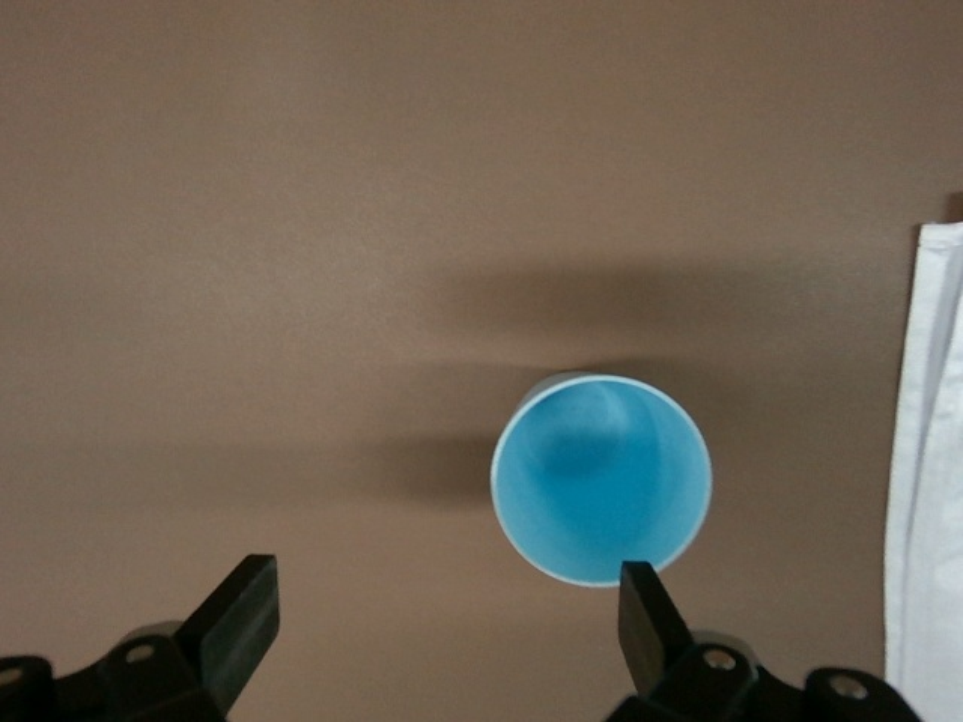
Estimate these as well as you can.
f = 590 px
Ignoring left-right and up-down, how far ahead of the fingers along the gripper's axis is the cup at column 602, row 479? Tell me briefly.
116 mm.
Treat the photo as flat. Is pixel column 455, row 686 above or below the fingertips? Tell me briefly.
Pixel column 455, row 686 appears below the fingertips in the photo.
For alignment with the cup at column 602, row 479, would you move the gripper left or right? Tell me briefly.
Going by the photo, right.
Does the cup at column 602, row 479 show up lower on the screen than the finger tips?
No.
